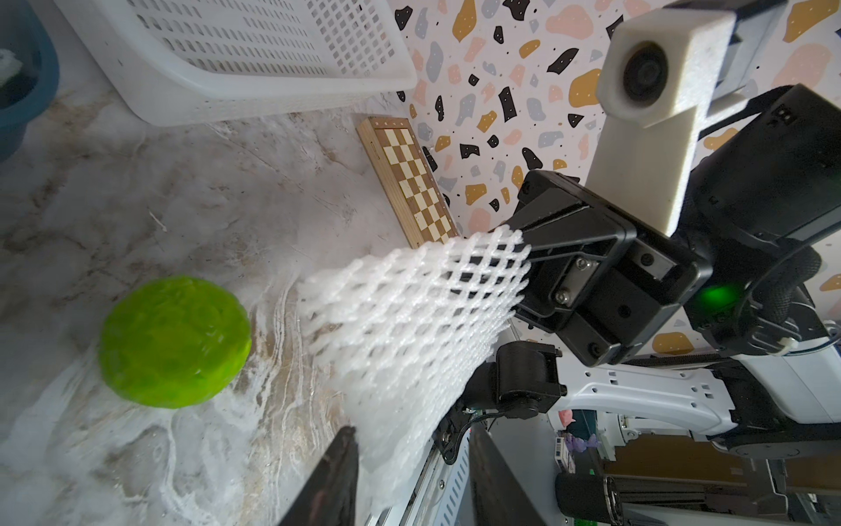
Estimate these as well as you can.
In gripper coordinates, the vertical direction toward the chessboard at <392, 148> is up.
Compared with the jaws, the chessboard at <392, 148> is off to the left.
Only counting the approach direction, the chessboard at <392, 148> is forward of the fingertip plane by 42cm.
